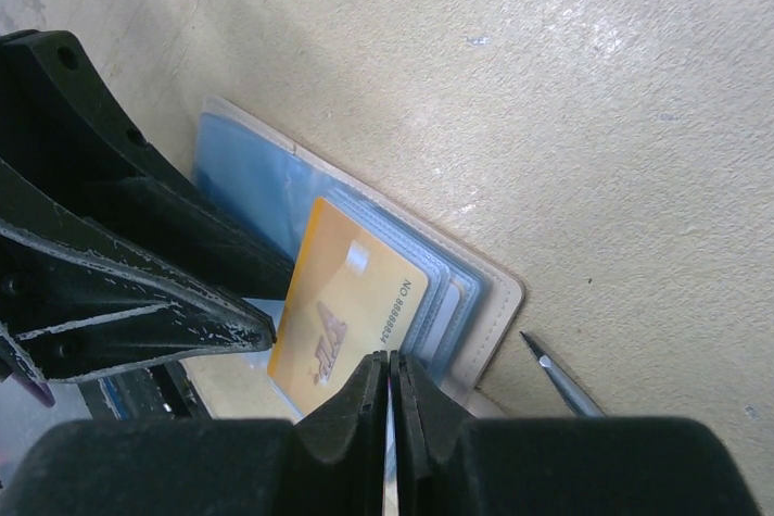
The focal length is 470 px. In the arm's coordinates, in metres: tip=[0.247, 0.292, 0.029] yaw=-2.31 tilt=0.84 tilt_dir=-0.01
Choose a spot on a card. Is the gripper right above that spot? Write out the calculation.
Card: at (358, 287)
Where the gripper would land: (398, 341)
Offset right in the picture ~ -0.017 m
Offset up in the picture ~ 0.016 m
Picture right, in the arm's axes = (cos(yaw), sin(yaw)) = (cos(-2.31), sin(-2.31)) = (-0.674, -0.739)
Picture up, in the arm's axes = (-sin(yaw), cos(yaw)) = (0.739, -0.674)
Move = offset right * picture right + offset up * picture up = -0.017 * (-0.674, -0.739) + 0.016 * (0.739, -0.674) = (0.023, 0.002) m
New position = tip + move = (0.247, 0.292) + (0.023, 0.002) = (0.270, 0.294) m
Distance to move = sqrt(0.023**2 + 0.002**2) = 0.023 m
Lined up (within 0.02 m)? 0.023 >= 0.02, so no
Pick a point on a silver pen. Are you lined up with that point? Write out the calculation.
Silver pen: at (579, 401)
Where the gripper would land: (398, 341)
Offset right in the picture ~ 0.055 m
Offset up in the picture ~ -0.007 m
Picture right, in the arm's axes = (cos(yaw), sin(yaw)) = (cos(-2.31), sin(-2.31)) = (-0.674, -0.739)
Picture up, in the arm's axes = (-sin(yaw), cos(yaw)) = (0.739, -0.674)
Move = offset right * picture right + offset up * picture up = 0.055 * (-0.674, -0.739) + (-0.007) * (0.739, -0.674) = (-0.042, -0.036) m
New position = tip + move = (0.247, 0.292) + (-0.042, -0.036) = (0.205, 0.256) m
Distance to move = sqrt((-0.042)**2 + (-0.036)**2) = 0.055 m
Lined up (within 0.02 m)? 0.055 >= 0.02, so no
